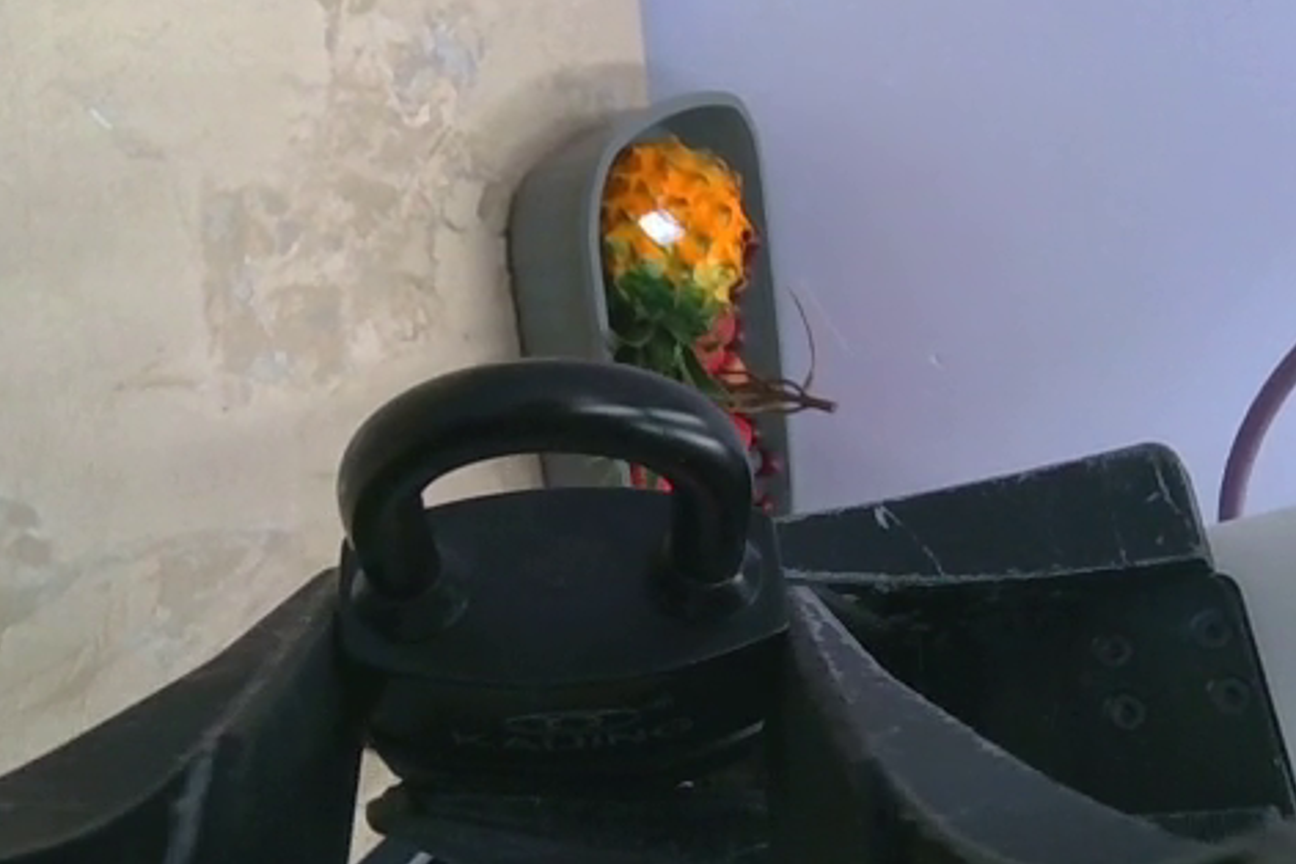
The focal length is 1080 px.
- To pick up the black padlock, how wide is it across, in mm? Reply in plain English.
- The real width of the black padlock is roughly 50 millimeters.
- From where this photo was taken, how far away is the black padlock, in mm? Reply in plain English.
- Along the camera's viewing axis, the black padlock is 117 millimeters out.
